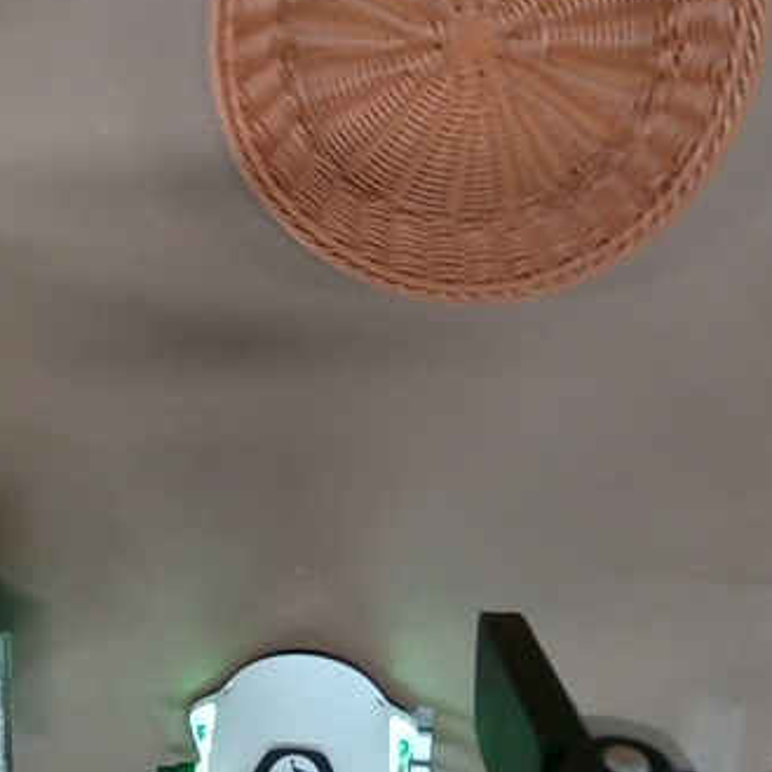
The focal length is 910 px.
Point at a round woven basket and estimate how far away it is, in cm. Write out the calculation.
Location: (489, 29)
Endpoints: (212, 29), (763, 29)
Size in pixels = 763 - 212 = 551 px
Real size ≈ 28.8 cm
Distance from the camera = focal length · real size / size in pixels = 910 · 28.8 / 551 = 47.6 cm
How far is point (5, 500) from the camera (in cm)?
70.2
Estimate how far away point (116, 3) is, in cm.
54.6
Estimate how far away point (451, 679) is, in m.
0.733
